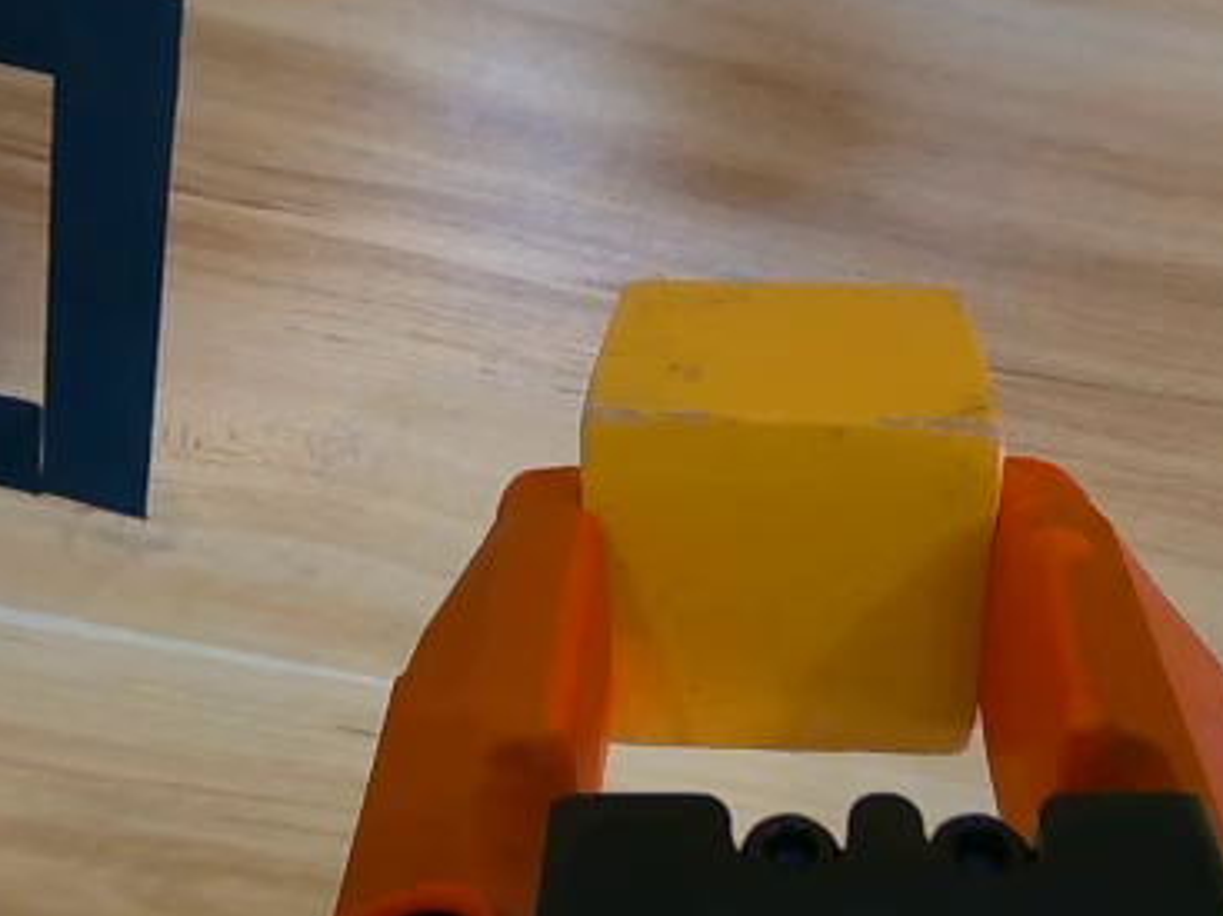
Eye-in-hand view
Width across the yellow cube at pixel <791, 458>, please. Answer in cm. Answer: 4.0
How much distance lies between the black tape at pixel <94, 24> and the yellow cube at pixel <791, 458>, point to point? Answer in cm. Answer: 15.5
